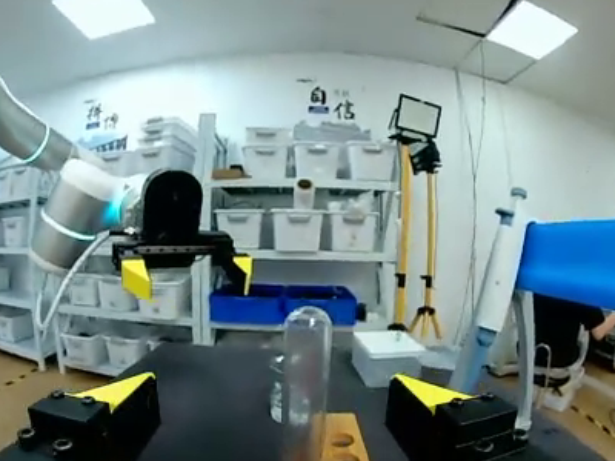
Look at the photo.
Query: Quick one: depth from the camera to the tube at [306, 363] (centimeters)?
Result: 12.0cm
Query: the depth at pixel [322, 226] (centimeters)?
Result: 189.1cm
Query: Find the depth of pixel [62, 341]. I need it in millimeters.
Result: 1786mm
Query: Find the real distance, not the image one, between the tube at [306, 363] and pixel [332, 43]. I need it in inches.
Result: 108.5in
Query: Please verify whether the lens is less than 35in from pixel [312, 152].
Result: No
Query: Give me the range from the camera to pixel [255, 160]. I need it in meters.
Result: 1.956m
